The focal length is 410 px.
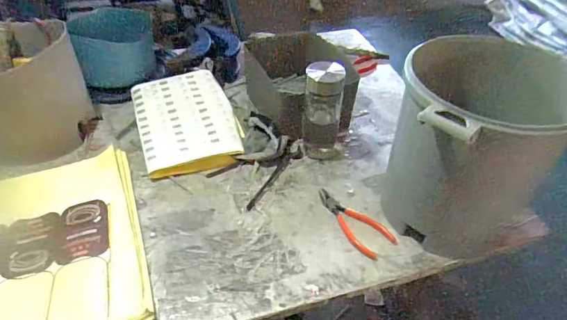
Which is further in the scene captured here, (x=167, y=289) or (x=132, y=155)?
(x=132, y=155)

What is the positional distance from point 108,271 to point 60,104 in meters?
0.386

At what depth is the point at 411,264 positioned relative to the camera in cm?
63.9

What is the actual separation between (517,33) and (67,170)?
2586 millimetres

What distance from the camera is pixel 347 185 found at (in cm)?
76.5

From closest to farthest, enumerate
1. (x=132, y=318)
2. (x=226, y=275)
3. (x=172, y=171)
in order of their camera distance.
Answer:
(x=132, y=318)
(x=226, y=275)
(x=172, y=171)

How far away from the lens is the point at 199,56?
1037 millimetres

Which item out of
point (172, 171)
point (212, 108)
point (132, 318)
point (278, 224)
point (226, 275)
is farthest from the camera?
point (212, 108)

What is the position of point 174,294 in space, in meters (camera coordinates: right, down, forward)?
(-0.156, 0.193, 0.595)

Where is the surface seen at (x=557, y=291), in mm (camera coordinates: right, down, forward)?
(724, 346, 1092)

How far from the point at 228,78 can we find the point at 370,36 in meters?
1.670

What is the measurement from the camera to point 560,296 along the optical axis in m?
1.083

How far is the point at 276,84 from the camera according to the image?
97.4 cm

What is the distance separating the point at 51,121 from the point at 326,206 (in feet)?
1.824

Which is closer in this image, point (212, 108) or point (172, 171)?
point (172, 171)

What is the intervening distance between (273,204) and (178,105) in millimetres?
326

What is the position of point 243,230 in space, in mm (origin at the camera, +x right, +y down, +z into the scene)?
(-65, 115, 676)

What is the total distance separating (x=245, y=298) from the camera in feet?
1.925

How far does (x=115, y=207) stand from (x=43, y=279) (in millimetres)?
143

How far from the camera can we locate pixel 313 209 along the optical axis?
2.331 ft

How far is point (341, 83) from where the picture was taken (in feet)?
2.385

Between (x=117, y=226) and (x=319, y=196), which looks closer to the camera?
(x=117, y=226)

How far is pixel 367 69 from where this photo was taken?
1.095 meters
